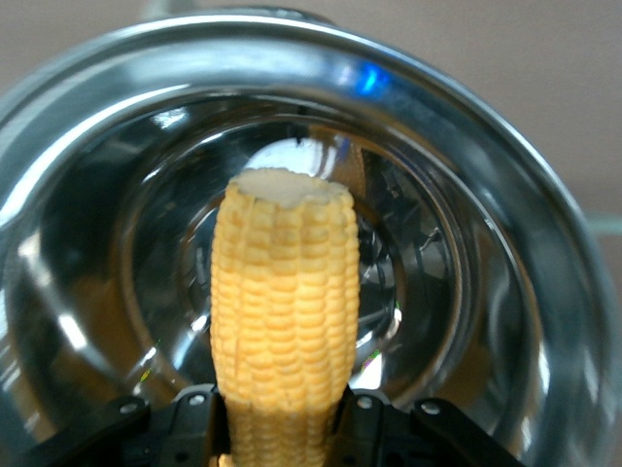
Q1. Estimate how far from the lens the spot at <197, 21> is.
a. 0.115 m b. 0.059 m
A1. a

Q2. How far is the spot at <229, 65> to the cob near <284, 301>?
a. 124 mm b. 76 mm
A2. b

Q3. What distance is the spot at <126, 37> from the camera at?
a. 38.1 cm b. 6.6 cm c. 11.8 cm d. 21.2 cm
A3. c

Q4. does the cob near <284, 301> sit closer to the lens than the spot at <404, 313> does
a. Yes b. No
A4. a

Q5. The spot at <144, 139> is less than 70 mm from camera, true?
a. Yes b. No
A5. b

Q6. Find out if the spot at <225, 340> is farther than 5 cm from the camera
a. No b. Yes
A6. b

